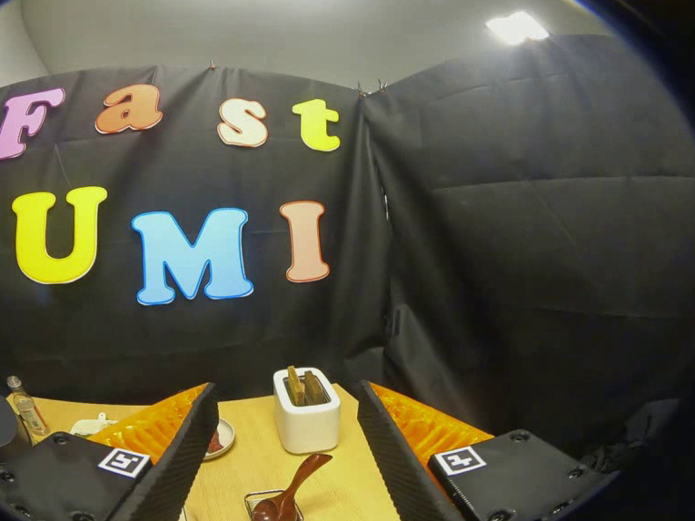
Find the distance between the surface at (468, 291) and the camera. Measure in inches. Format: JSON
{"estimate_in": 35.9}
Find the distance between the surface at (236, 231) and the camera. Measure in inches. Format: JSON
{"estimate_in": 35.1}
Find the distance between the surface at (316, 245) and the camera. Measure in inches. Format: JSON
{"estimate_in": 42.3}
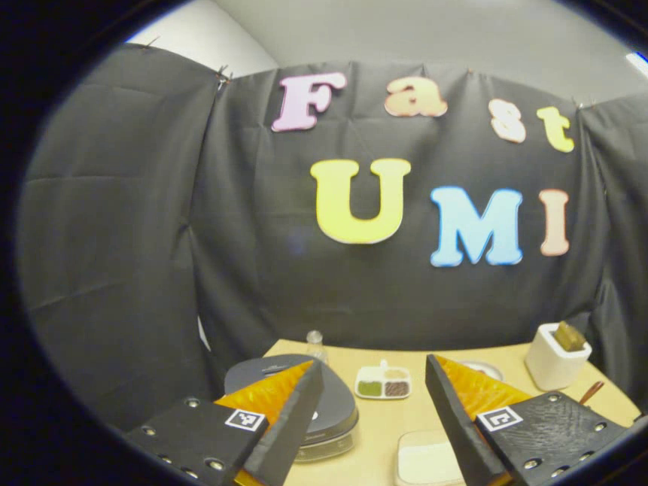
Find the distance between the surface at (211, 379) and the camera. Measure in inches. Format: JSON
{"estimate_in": 36.4}
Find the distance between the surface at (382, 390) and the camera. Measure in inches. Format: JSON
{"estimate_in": 22.3}
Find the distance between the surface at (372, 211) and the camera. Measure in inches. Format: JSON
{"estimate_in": 32.1}
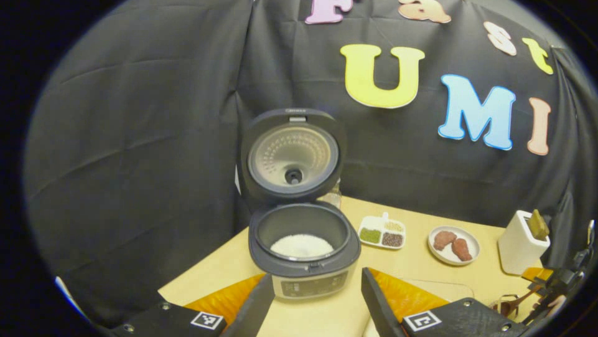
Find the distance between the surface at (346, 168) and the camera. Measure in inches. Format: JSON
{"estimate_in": 34.7}
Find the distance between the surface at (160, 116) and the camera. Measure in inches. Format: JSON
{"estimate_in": 26.3}
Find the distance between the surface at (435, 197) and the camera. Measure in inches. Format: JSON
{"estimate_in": 28.7}
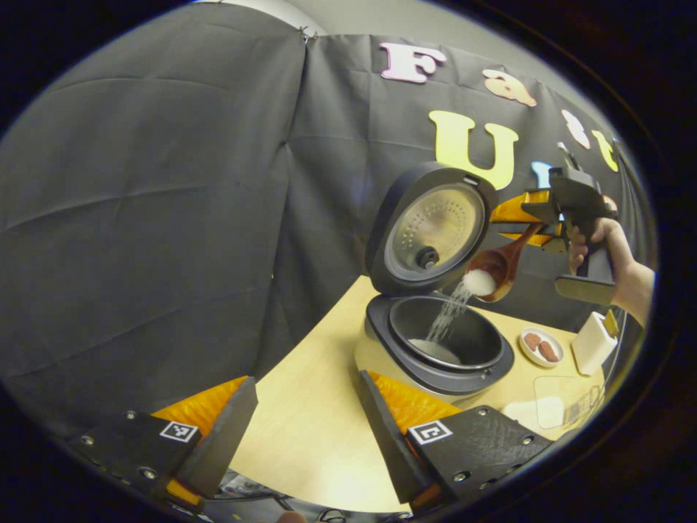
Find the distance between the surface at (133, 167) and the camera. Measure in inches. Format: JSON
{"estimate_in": 12.9}
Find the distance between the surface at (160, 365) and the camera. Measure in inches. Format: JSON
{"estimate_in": 18.9}
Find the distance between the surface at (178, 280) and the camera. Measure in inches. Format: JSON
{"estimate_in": 21.1}
